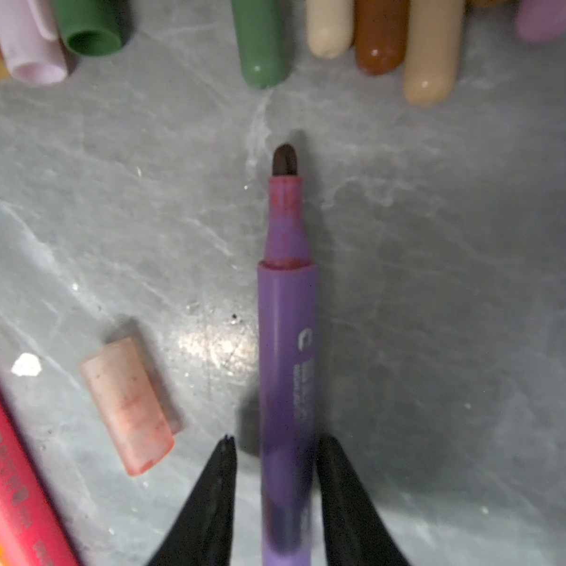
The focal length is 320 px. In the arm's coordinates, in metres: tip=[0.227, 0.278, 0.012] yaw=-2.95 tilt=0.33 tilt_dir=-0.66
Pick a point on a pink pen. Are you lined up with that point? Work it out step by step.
Pink pen: at (23, 22)
Spot straight below the gripper: (270, 453)
Offset right in the image ≈ -0.058 m
Offset up in the image ≈ 0.108 m
Image right, in the arm's axes = (cos(yaw), sin(yaw)) = (cos(-2.95), sin(-2.95)) = (-0.982, -0.190)
Image up, in the arm's axes = (-sin(yaw), cos(yaw)) = (0.190, -0.982)
Move = offset right · image right + offset up · image up = -0.058 · (-0.982, -0.190) + 0.108 · (0.190, -0.982) = (0.077, -0.095) m
New position = tip + move = (0.227, 0.278) + (0.077, -0.095) = (0.304, 0.183) m
Distance to move = √(0.077² + (-0.095)²) = 0.122 m
Lined up (within 0.02 m)? 0.122 ≥ 0.02, so no
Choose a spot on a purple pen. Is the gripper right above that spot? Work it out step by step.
Purple pen: at (287, 270)
Spot straight below the gripper: (270, 453)
Offset right in the image ≈ 0.006 m
Offset up in the image ≈ 0.054 m
Image right, in the arm's axes = (cos(yaw), sin(yaw)) = (cos(-2.95), sin(-2.95)) = (-0.982, -0.190)
Image up, in the arm's axes = (-sin(yaw), cos(yaw)) = (0.190, -0.982)
Move = offset right · image right + offset up · image up = 0.006 · (-0.982, -0.190) + 0.054 · (0.190, -0.982) = (0.004, -0.054) m
New position = tip + move = (0.227, 0.278) + (0.004, -0.054) = (0.231, 0.224) m
Distance to move = √(0.004² + (-0.054)²) = 0.054 m
Lined up (within 0.02 m)? 0.054 ≥ 0.02, so no
